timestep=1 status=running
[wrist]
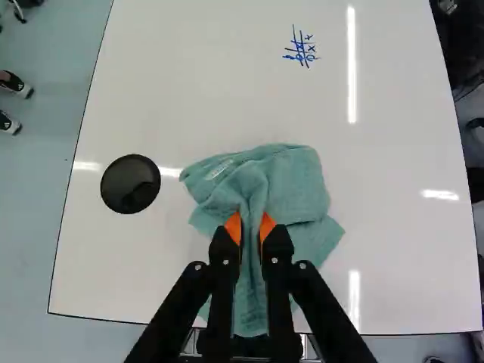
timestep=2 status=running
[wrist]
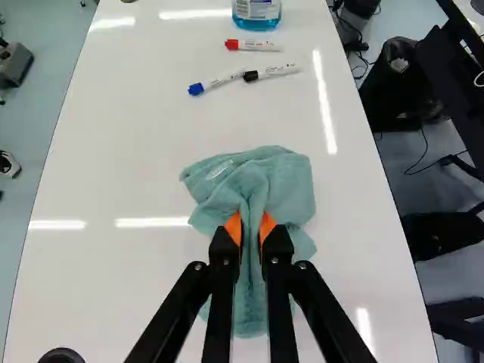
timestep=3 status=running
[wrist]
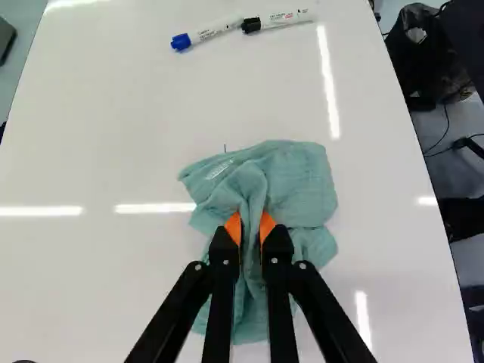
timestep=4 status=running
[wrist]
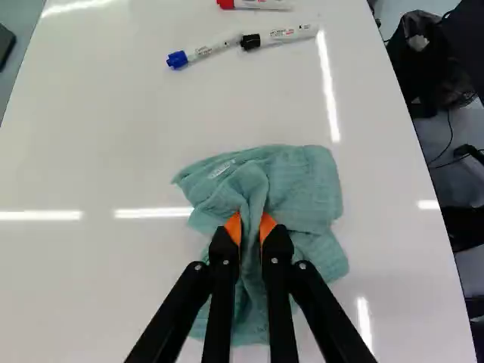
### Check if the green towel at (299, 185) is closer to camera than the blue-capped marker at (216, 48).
yes

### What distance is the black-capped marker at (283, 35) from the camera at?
271 mm

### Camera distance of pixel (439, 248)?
206 mm

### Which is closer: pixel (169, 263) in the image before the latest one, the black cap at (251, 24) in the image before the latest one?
pixel (169, 263) in the image before the latest one

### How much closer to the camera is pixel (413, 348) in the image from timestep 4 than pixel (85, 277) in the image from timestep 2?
81 mm

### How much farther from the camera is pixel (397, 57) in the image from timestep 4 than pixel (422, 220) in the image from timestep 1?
612 mm

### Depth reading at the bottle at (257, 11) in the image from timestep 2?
374 mm

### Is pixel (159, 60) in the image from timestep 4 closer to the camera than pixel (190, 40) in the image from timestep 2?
yes

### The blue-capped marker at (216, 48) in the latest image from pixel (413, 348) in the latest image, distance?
457 mm

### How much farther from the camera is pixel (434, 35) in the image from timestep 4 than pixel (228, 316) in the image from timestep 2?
634 mm

